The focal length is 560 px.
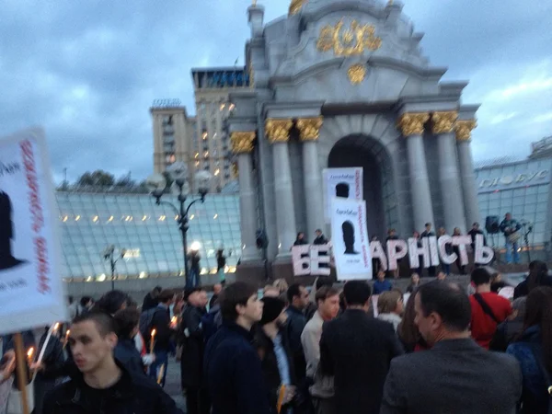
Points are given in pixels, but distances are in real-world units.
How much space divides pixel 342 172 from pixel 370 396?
8937 millimetres

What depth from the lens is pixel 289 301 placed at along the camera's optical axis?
23.0ft

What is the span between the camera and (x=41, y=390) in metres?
6.91

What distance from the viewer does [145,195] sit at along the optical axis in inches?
2475

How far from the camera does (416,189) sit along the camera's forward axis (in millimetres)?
22500

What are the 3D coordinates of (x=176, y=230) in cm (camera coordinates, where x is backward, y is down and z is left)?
(-6047, 255, 1087)

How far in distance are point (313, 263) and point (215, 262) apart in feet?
143

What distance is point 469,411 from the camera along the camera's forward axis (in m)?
2.89

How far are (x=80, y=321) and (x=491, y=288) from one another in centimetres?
720

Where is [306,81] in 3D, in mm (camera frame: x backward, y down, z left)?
(-23094, -5222, -1281)

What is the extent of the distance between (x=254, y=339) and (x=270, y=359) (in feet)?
0.83

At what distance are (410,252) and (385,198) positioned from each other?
6568mm

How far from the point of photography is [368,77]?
23422 mm

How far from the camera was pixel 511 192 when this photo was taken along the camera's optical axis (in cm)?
5634

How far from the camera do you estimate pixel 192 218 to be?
61.8 m

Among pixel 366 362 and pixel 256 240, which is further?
pixel 256 240

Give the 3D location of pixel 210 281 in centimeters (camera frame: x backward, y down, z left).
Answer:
(-4738, 640, 561)

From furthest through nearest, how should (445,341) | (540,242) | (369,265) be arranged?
(540,242), (369,265), (445,341)

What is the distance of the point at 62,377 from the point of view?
6.63 m

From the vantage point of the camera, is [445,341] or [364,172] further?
[364,172]

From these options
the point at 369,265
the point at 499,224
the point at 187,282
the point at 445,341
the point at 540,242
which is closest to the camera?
the point at 445,341

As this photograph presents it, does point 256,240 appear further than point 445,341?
Yes

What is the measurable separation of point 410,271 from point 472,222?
4.43m
